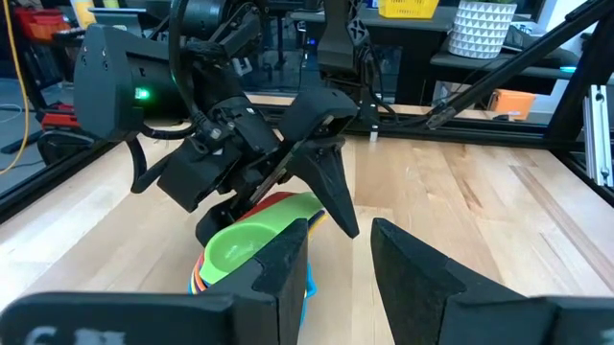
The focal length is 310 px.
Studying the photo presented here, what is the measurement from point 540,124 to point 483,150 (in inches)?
5.64

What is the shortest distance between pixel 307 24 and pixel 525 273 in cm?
86.0

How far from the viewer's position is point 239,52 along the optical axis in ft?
0.853

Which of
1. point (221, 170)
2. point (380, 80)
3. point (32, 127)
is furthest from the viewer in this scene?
point (32, 127)

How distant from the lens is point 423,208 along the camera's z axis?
0.383 meters

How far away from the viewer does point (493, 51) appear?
80.1 cm

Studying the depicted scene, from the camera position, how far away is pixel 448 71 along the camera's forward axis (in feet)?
2.674

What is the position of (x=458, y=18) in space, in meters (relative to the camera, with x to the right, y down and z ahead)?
(0.391, -0.414, 0.810)

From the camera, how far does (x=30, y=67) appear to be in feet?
5.843

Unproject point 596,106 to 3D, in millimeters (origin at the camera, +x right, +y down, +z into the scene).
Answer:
(428, -103, 458)

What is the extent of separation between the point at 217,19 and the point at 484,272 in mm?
336

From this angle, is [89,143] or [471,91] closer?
[89,143]

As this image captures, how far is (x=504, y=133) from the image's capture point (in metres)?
0.536

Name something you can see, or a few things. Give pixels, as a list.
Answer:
- green cup (251, 243)
- red cup (264, 204)

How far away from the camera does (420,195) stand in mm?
407

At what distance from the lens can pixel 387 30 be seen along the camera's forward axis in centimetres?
82.2

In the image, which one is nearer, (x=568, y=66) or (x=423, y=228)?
(x=423, y=228)

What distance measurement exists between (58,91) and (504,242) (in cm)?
393.8
